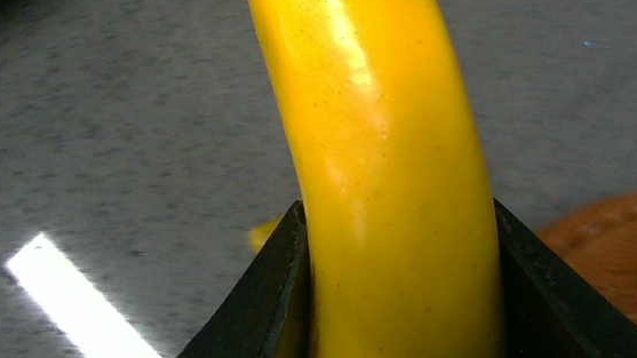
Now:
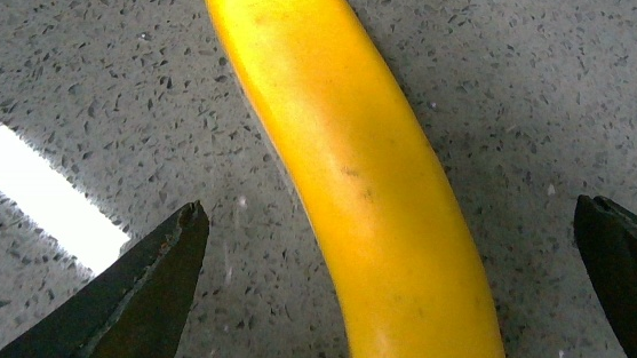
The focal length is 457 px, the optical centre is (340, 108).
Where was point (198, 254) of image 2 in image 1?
on the gripper
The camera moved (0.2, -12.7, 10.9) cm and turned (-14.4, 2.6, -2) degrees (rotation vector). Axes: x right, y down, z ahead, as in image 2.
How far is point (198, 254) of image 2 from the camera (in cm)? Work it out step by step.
Match in image 1: it moves with the camera, so can't triangulate
Depth by eye ≈ 9.7 cm
